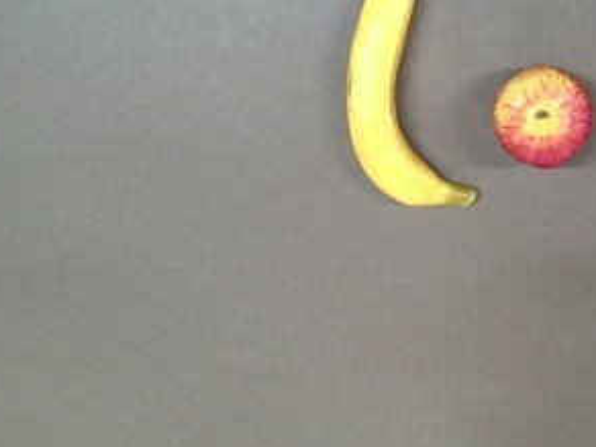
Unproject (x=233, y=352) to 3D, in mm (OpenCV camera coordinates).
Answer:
(-53, 110, 700)

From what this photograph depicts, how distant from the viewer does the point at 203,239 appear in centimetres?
68.3

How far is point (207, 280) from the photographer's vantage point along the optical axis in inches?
27.17

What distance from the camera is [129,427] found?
0.74 meters

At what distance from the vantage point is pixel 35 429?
2.507 ft

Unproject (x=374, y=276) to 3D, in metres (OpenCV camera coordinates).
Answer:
(0.064, 0.044, 0.654)

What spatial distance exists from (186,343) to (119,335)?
6.0 cm

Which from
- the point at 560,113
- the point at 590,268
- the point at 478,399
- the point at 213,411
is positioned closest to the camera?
the point at 560,113

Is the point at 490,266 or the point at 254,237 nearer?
the point at 490,266

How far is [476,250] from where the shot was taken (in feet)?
2.06

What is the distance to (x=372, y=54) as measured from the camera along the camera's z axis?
58.2 cm

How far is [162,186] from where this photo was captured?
0.68 metres

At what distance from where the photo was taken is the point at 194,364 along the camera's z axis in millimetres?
711

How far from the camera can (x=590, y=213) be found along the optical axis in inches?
23.54

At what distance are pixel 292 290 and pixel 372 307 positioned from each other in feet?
0.22

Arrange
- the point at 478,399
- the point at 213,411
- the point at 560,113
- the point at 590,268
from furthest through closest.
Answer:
the point at 213,411, the point at 478,399, the point at 590,268, the point at 560,113

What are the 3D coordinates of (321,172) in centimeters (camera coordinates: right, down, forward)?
(2.0, -4.1, 64.5)

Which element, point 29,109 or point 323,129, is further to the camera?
point 29,109

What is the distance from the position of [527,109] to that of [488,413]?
10.64 inches

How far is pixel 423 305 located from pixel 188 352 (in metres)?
0.21

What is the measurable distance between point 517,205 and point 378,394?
203mm

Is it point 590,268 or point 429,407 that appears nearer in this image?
point 590,268

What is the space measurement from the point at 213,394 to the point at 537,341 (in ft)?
0.94
